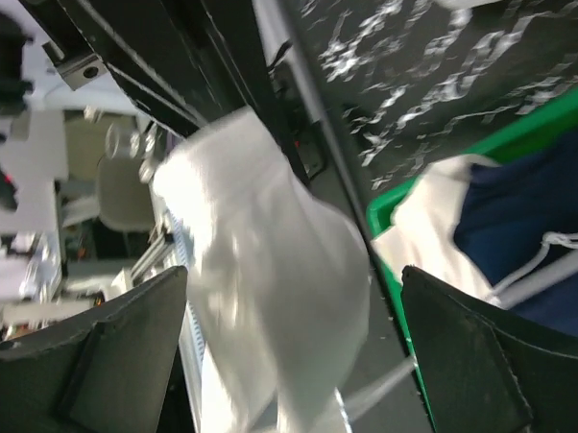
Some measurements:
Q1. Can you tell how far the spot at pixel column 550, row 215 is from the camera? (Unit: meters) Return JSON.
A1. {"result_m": 0.268}

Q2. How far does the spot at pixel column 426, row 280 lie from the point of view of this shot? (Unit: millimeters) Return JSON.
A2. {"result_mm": 118}

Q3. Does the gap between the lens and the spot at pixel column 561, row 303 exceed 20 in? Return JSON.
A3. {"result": false}

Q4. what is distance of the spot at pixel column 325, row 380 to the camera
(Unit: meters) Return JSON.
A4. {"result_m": 0.109}

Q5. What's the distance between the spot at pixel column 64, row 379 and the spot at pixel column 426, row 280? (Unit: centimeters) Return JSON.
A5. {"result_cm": 9.9}

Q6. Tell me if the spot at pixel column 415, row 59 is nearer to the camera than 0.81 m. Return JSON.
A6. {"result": true}

